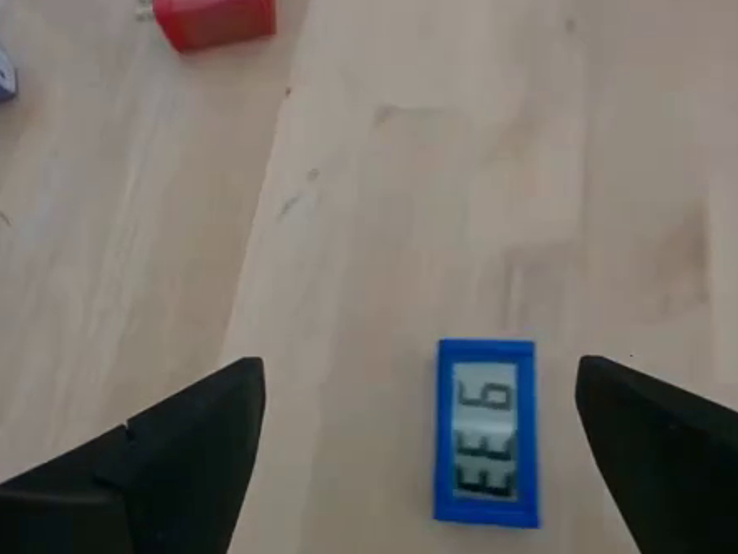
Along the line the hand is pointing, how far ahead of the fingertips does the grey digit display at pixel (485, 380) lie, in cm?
7.3 cm
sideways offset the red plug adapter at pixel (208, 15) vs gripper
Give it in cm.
Left: 9.0 cm
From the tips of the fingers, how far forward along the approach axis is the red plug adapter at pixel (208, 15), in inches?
7.8 in
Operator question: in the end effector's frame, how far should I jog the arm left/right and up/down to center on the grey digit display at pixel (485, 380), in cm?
Right: 3.2 cm / down: 4.4 cm
